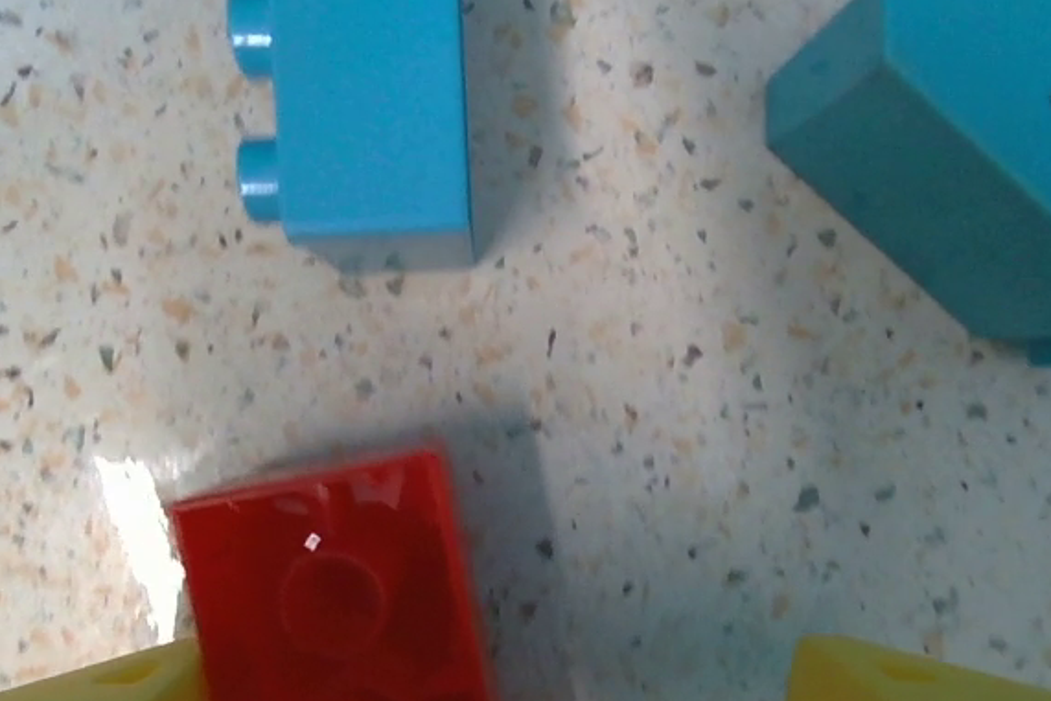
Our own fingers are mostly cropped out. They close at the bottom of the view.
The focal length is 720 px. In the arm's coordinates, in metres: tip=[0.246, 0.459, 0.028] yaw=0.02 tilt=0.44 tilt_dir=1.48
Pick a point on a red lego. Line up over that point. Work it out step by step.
Red lego: pixel (352, 663)
Where the gripper would land: (510, 672)
Error right in the picture ≈ -0.019 m
Error up in the picture ≈ 0.005 m
Picture right, in the arm's axes = (cos(yaw), sin(yaw)) = (cos(0.02), sin(0.02)) = (1.000, 0.020)
Picture up, in the arm's axes = (-sin(yaw), cos(yaw)) = (-0.020, 1.000)
Move = error right × picture right + error up × picture up = -0.019 × (1.000, 0.020) + 0.005 × (-0.020, 1.000) = (-0.019, 0.005) m
New position = tip + move = (0.246, 0.459) + (-0.019, 0.005) = (0.227, 0.464) m
Distance to move = √((-0.019)² + 0.005²) = 0.01965 m
Lined up before the move (within 0.02 m)? 0.01965 < 0.02, so yes
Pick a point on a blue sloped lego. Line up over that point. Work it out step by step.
Blue sloped lego: pixel (939, 160)
Where the gripper would land: (510, 672)
Error right in the picture ≈ 0.048 m
Error up in the picture ≈ 0.061 m
Picture right, in the arm's axes = (cos(yaw), sin(yaw)) = (cos(0.02), sin(0.02)) = (1.000, 0.020)
Picture up, in the arm's axes = (-sin(yaw), cos(yaw)) = (-0.020, 1.000)
Move = error right × picture right + error up × picture up = 0.048 × (1.000, 0.020) + 0.061 × (-0.020, 1.000) = (0.047, 0.062) m
New position = tip + move = (0.246, 0.459) + (0.047, 0.062) = (0.293, 0.521) m
Distance to move = √(0.047² + 0.062²) = 0.078 m
Lined up before the move (within 0.02 m)? 0.078 ≥ 0.02, so no
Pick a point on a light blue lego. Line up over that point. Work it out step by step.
Light blue lego: pixel (370, 105)
Where the gripper would land: (510, 672)
Error right in the picture ≈ -0.014 m
Error up in the picture ≈ 0.065 m
Picture right, in the arm's axes = (cos(yaw), sin(yaw)) = (cos(0.02), sin(0.02)) = (1.000, 0.020)
Picture up, in the arm's axes = (-sin(yaw), cos(yaw)) = (-0.020, 1.000)
Move = error right × picture right + error up × picture up = -0.014 × (1.000, 0.020) + 0.065 × (-0.020, 1.000) = (-0.015, 0.065) m
New position = tip + move = (0.246, 0.459) + (-0.015, 0.065) = (0.231, 0.524) m
Distance to move = √((-0.015)² + 0.065²) = 0.067 m
Lined up before the move (within 0.02 m)? 0.067 ≥ 0.02, so no
